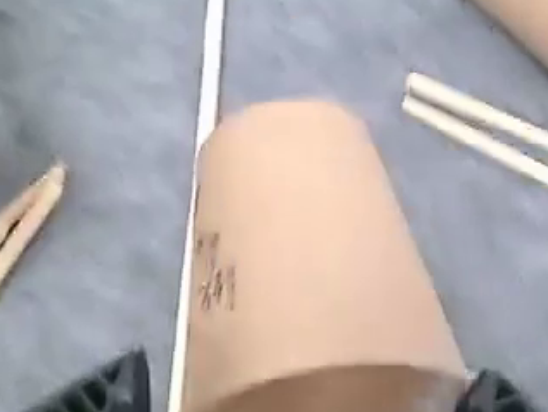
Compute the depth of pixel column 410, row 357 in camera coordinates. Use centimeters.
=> ~16.1 centimeters
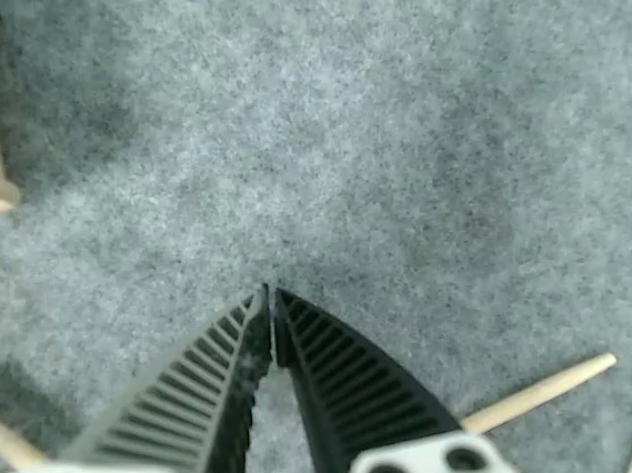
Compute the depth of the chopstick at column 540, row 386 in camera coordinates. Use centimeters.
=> ~15.1 centimeters
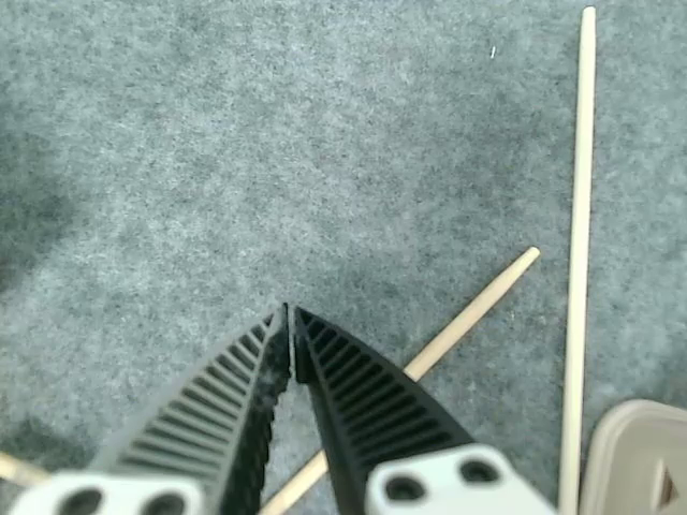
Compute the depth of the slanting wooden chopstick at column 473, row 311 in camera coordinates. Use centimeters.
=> ~16.2 centimeters
